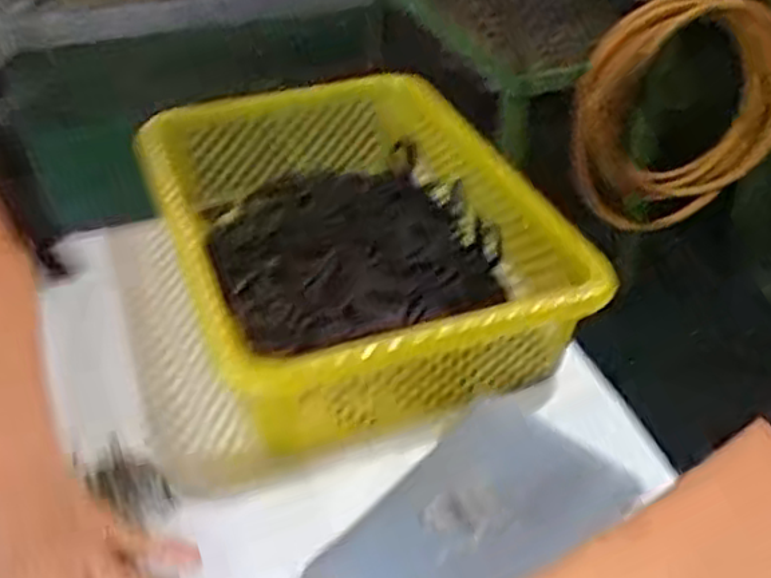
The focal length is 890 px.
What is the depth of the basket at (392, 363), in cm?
67.4
